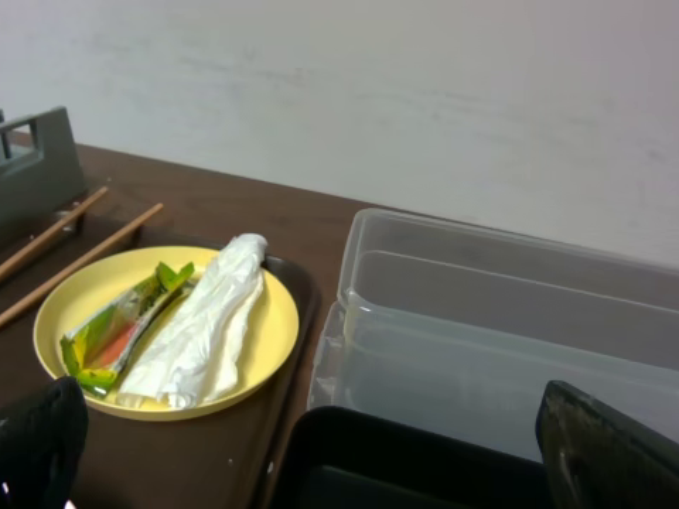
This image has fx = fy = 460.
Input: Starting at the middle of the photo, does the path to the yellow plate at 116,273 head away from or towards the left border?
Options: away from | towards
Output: towards
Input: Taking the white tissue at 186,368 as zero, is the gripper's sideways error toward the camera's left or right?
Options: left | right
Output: right
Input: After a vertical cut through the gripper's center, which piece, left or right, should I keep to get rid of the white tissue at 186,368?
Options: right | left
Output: right
